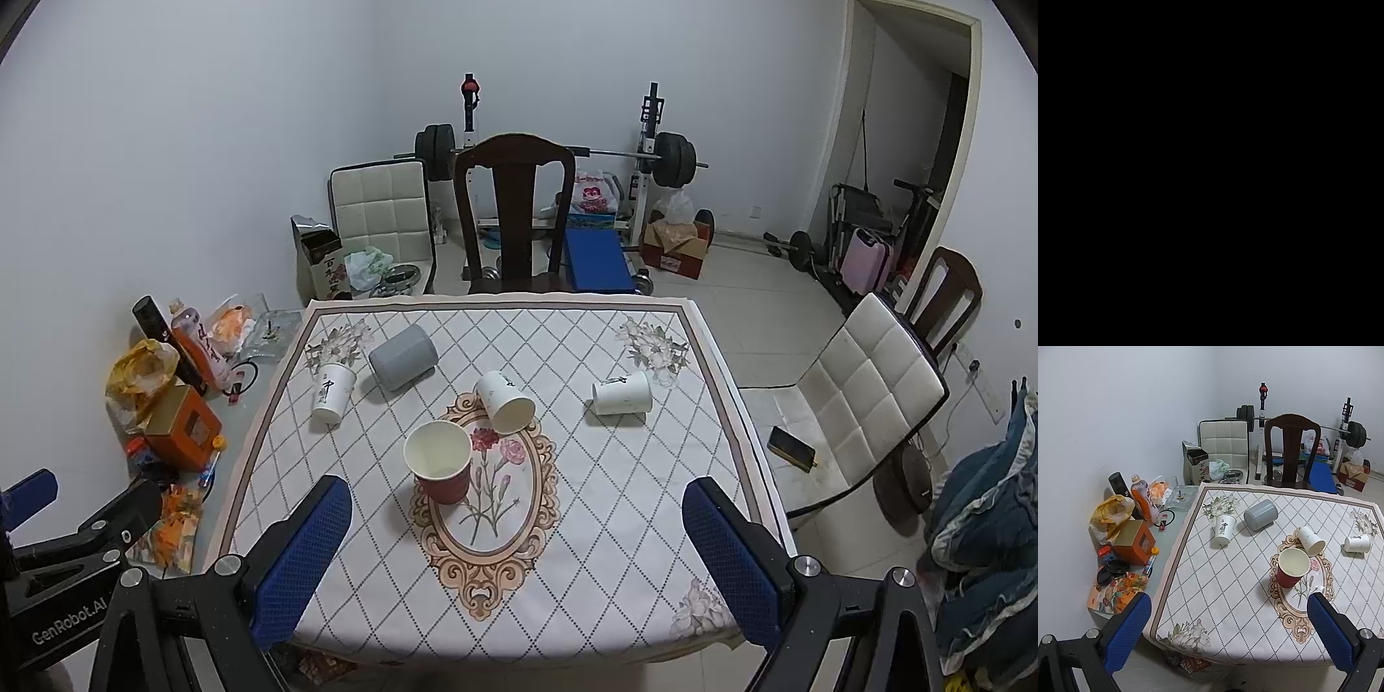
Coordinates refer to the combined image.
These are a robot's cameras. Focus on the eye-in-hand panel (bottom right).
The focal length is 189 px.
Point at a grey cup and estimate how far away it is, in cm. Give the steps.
Location: (1261, 515)
Edges: (1254, 505), (1266, 526)
Apparent span = sqrt((1266 - 1254)^2 + (526 - 505)^2) = 24 px
Physical span: about 8.6 cm
Distance from the camera = focal length * physical span / apparent span = 189 * 8.6 / 24 = 67.7 cm
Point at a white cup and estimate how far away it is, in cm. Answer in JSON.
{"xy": [1312, 542], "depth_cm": 57.0}
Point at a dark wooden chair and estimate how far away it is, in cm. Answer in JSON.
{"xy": [1291, 449], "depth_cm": 122.7}
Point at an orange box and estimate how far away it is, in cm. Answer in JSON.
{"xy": [1134, 542], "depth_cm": 55.7}
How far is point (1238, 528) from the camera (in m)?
0.709
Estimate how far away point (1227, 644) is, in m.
0.452
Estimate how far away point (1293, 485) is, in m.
1.394
